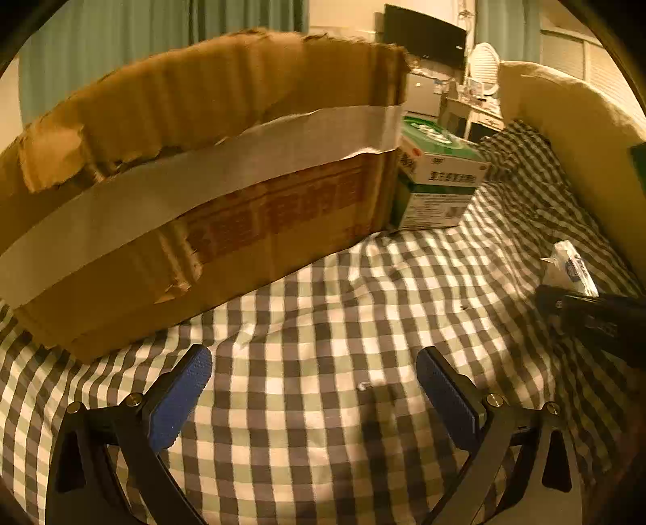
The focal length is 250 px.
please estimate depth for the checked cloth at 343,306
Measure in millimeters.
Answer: 151
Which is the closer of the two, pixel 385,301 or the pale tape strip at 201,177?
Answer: pale tape strip at 201,177
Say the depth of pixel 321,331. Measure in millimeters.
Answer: 140
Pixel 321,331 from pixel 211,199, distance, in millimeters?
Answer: 93
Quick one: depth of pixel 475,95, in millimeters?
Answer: 1202
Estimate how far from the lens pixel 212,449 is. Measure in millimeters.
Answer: 92
